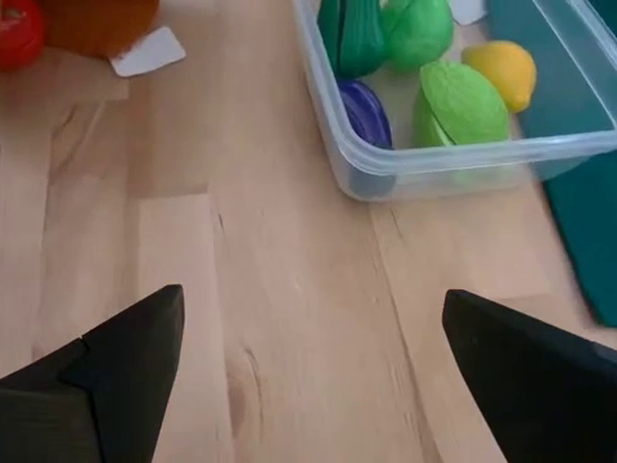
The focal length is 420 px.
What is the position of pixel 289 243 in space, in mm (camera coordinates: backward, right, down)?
(-236, -11, 7)

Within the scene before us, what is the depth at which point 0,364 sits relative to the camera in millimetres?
185

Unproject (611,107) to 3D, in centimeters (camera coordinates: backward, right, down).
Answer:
(-23.6, 16.0, -6.6)

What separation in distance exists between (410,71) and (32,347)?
27.8 cm

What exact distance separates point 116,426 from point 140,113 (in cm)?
23.7

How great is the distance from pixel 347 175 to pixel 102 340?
0.174m

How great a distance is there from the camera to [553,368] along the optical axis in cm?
7.7

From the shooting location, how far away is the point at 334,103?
0.640 feet

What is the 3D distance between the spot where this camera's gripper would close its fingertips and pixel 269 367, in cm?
10.8

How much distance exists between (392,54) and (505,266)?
0.150m

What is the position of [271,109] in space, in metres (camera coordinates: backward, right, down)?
(-0.278, -0.025, -0.081)

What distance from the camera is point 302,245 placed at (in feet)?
0.777

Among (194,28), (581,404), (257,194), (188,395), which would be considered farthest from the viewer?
(194,28)

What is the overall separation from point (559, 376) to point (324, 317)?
15.0cm

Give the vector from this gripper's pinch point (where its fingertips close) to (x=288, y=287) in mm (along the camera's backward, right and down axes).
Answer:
(-115, -12, 11)

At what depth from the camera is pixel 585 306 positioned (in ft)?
0.806

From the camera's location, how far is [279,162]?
26.0cm

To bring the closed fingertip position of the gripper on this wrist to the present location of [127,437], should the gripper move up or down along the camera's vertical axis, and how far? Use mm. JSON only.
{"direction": "down", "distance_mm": 17}

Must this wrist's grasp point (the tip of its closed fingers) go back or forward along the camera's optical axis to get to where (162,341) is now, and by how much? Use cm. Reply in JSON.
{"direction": "back", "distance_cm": 2.4}

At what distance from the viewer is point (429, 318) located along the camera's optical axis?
0.750 ft

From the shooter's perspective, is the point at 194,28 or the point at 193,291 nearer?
the point at 193,291

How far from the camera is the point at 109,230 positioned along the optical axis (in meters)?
0.224

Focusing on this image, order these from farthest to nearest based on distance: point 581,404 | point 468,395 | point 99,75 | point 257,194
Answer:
1. point 99,75
2. point 257,194
3. point 468,395
4. point 581,404

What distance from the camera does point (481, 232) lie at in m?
0.258

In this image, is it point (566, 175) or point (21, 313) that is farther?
point (566, 175)

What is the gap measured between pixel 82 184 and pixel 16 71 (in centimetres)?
10.8

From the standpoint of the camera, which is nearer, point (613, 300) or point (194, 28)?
point (613, 300)
